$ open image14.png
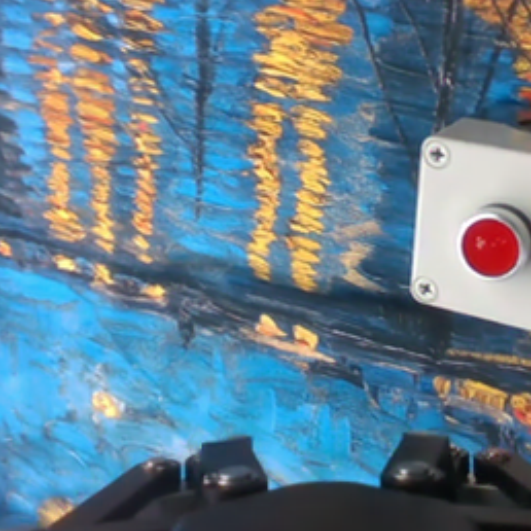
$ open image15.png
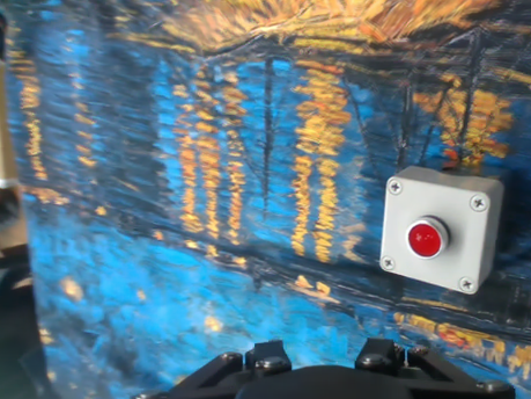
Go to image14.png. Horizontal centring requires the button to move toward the left.
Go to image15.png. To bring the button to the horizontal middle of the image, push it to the left.
